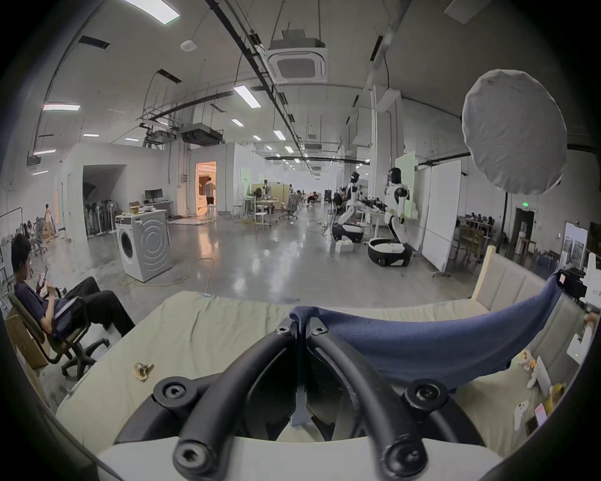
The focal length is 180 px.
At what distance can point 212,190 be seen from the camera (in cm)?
628.4

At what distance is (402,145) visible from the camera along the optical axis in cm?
475.0

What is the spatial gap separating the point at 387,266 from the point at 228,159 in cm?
639.4

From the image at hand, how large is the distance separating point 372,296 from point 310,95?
21.745 feet

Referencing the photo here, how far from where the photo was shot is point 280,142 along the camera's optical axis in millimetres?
6932

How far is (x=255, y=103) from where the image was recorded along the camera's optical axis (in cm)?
359.1

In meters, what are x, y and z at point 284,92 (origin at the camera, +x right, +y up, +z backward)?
(-0.583, 5.318, -4.929)

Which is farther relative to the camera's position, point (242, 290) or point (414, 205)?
point (414, 205)

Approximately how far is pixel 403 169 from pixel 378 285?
9.595ft

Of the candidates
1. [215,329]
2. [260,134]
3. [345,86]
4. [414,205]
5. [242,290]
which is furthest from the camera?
[260,134]

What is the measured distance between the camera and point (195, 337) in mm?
595

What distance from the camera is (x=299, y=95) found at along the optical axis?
5021mm

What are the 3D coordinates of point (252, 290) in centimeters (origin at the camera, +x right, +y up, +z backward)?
(-54.4, -56.2, -193.2)

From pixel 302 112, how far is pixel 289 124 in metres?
0.732

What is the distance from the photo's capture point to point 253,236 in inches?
163.21

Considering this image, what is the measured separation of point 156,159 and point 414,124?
32.259 feet

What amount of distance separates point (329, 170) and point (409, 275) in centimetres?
568.0

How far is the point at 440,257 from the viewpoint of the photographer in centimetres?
230.7

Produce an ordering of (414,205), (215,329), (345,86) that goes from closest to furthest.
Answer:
1. (215,329)
2. (414,205)
3. (345,86)

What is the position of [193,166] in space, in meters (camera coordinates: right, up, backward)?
(-4.383, 3.071, -6.022)

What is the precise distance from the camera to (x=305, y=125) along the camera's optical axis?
21.367 ft

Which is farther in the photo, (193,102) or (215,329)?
(193,102)

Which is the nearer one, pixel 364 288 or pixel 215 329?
pixel 215 329
